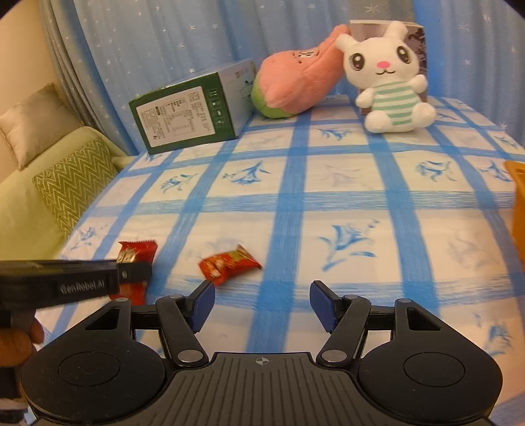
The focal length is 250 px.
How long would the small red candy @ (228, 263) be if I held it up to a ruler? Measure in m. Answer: 0.044 meters
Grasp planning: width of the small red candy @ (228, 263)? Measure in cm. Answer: 2.4 centimeters
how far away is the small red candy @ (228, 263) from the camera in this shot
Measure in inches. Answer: 7.9 inches
